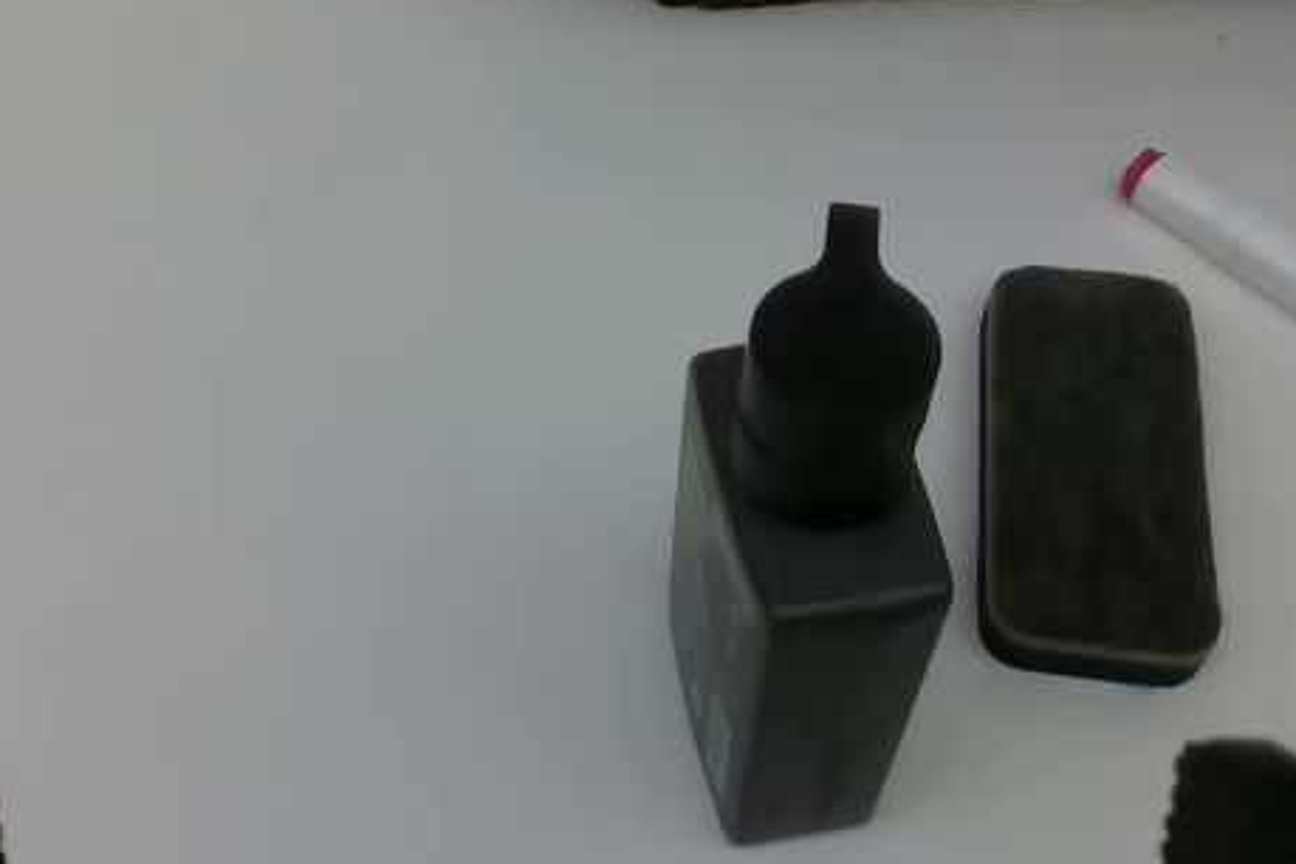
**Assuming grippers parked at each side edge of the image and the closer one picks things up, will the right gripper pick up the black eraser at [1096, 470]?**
yes

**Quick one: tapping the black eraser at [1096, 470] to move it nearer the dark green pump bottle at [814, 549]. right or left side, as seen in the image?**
right

